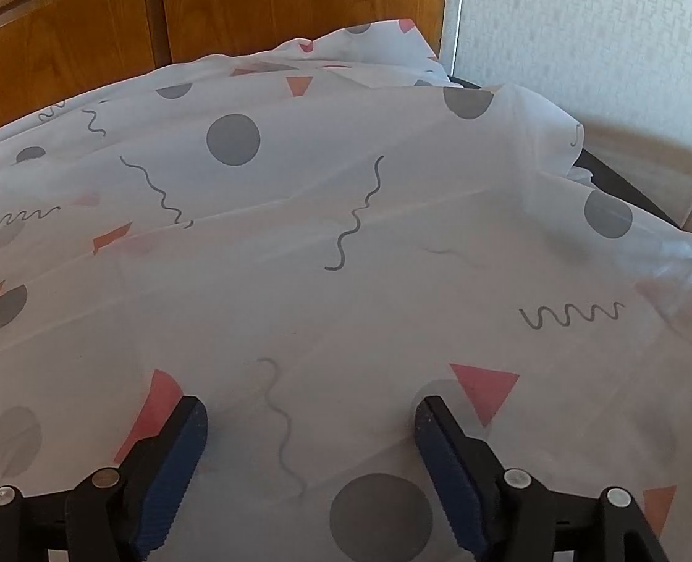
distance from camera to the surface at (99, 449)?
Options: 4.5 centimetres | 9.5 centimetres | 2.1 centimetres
9.5 centimetres

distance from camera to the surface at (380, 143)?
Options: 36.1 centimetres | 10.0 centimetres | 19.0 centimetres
19.0 centimetres

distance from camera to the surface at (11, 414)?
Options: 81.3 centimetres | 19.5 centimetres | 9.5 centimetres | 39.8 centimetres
9.5 centimetres

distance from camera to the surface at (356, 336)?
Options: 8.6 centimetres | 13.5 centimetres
13.5 centimetres

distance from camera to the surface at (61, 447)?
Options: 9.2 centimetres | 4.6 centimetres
9.2 centimetres

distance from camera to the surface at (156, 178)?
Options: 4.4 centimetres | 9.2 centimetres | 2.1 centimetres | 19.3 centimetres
19.3 centimetres

